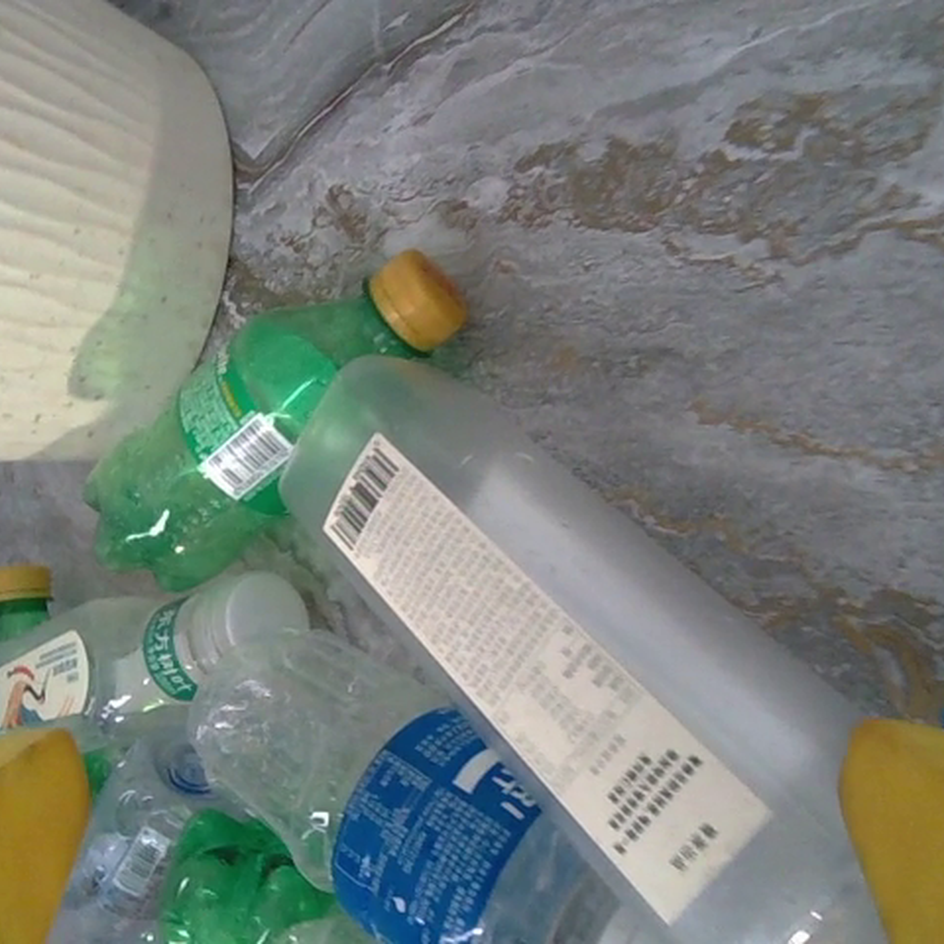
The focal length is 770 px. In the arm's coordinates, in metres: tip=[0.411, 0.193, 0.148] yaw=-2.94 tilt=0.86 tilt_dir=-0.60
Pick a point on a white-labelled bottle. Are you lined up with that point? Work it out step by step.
White-labelled bottle: pixel (587, 653)
Where the gripper would land, going straight down: (702, 688)
Offset right in the image: about -0.022 m
Offset up in the image: about 0.007 m
Image right, in the arm's axes = (cos(yaw), sin(yaw)) = (cos(-2.94), sin(-2.94)) = (-0.980, -0.200)
Image up, in the arm's axes = (-sin(yaw), cos(yaw)) = (0.200, -0.980)
Move = offset right * image right + offset up * image up = -0.022 * (-0.980, -0.200) + 0.007 * (0.200, -0.980) = (0.023, -0.002) m
Target = tip + move = (0.411, 0.193) + (0.023, -0.002) = (0.434, 0.191) m
Length of the move = sqrt(0.023^2 + (-0.002)^2) = 0.023 m
Lined up (within 0.02 m)? 0.023 >= 0.02, so no
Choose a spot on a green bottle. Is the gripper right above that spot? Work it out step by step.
Green bottle: pixel (185, 490)
Where the gripper would land, going straight down: (702, 688)
Offset right in the image: about -0.174 m
Offset up in the image: about 0.054 m
Image right, in the arm's axes = (cos(yaw), sin(yaw)) = (cos(-2.94), sin(-2.94)) = (-0.980, -0.200)
Image up, in the arm's axes = (-sin(yaw), cos(yaw)) = (0.200, -0.980)
Move = offset right * image right + offset up * image up = -0.174 * (-0.980, -0.200) + 0.054 * (0.200, -0.980) = (0.181, -0.018) m
Target = tip + move = (0.411, 0.193) + (0.181, -0.018) = (0.592, 0.175) m
Length of the move = sqrt(0.181^2 + (-0.018)^2) = 0.182 m
Lined up (within 0.02 m)? 0.182 >= 0.02, so no
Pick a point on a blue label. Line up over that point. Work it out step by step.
Blue label: pixel (435, 825)
Where the gripper would land, going straight down: (702, 688)
Offset right in the image: about -0.065 m
Offset up in the image: about -0.036 m
Image right, in the arm's axes = (cos(yaw), sin(yaw)) = (cos(-2.94), sin(-2.94)) = (-0.980, -0.200)
Image up, in the arm's axes = (-sin(yaw), cos(yaw)) = (0.200, -0.980)
Move = offset right * image right + offset up * image up = -0.065 * (-0.980, -0.200) + (-0.036) * (0.200, -0.980) = (0.057, 0.048) m
Target = tip + move = (0.411, 0.193) + (0.057, 0.048) = (0.468, 0.241) m
Length of the move = sqrt(0.057^2 + 0.048^2) = 0.075 m
Already lined up (within 0.02 m)? 0.075 >= 0.02, so no
